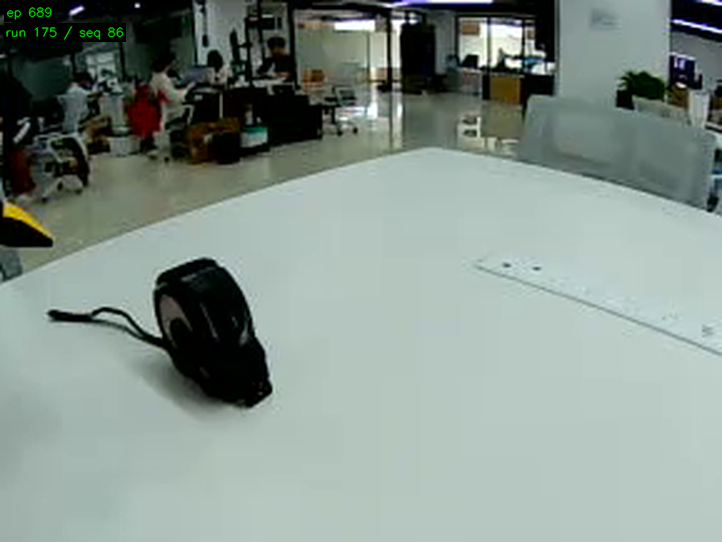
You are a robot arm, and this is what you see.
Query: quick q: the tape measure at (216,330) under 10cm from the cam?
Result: No
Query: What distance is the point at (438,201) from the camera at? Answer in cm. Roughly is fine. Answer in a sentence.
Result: The image puts the point at (438,201) at a depth of 82cm.
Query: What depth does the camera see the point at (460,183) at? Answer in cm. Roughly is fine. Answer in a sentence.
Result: From the lens, the point at (460,183) is about 93cm away.
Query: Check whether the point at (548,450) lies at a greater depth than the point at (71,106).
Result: No
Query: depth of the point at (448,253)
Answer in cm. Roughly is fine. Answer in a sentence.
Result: Along the camera's viewing axis, the point at (448,253) is 61cm out.
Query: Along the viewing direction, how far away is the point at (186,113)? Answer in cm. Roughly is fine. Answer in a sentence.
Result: The point at (186,113) has a depth from the camera of 505cm.
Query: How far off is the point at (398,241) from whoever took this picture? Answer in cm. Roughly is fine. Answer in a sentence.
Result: From the viewpoint of this photo, the point at (398,241) is 65cm away.
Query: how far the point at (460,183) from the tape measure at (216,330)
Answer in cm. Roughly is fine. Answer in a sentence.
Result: The point at (460,183) and the tape measure at (216,330) sit about 68cm from each other.
